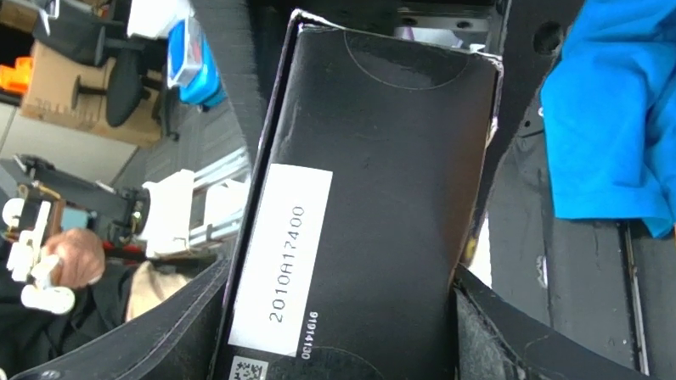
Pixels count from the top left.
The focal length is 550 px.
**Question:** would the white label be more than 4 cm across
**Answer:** No.

